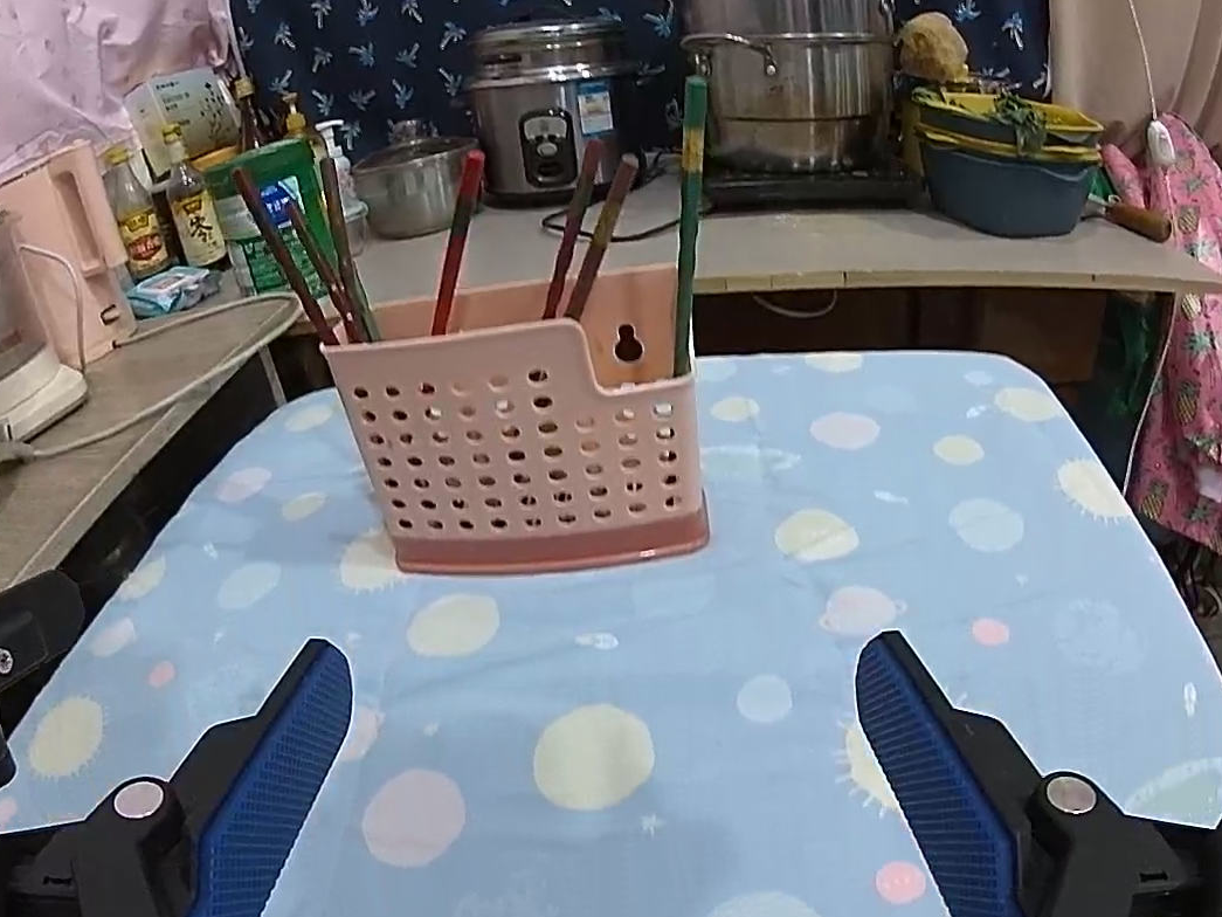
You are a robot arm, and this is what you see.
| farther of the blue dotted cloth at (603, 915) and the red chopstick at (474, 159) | The red chopstick. |
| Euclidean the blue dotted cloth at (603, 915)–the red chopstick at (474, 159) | 0.305 m. |
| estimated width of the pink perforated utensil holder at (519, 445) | 0.181 m. |
